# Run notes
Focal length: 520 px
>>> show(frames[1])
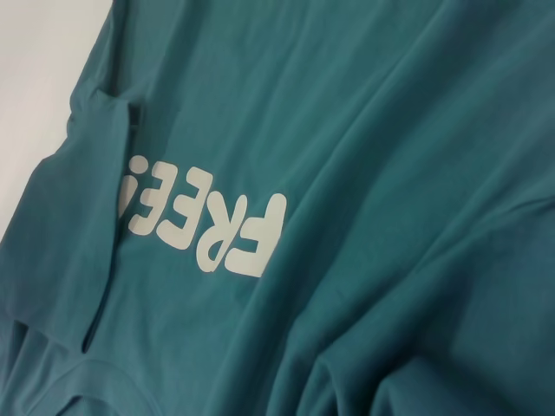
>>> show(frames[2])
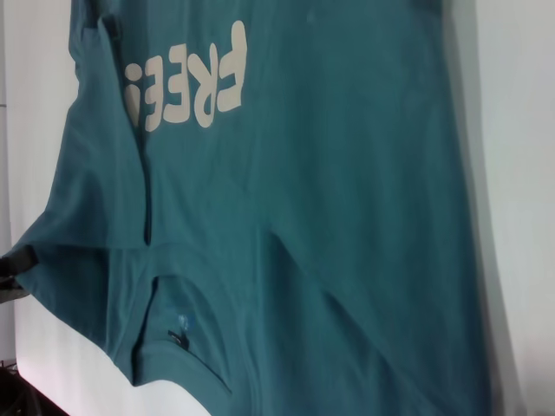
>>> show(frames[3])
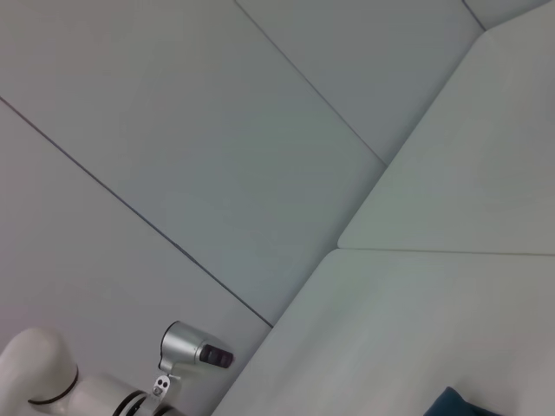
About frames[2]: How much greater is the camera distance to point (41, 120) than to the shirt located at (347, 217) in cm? 42.9 centimetres.
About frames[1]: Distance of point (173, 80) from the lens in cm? 39.3 centimetres.
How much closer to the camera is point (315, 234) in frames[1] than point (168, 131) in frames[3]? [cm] 59.0 centimetres.
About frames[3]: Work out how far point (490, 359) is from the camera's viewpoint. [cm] 51.5 centimetres.
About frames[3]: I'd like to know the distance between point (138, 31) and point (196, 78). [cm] 11.2 centimetres.
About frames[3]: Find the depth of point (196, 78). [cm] 87.3 centimetres.
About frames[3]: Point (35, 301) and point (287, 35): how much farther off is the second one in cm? 16.1 centimetres.
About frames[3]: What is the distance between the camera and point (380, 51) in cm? 101.6 centimetres.
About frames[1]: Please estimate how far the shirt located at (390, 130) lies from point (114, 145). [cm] 22.9 centimetres.
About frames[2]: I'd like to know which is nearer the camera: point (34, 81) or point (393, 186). Point (393, 186).
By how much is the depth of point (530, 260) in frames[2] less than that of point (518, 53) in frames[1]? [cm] 4.1 centimetres.
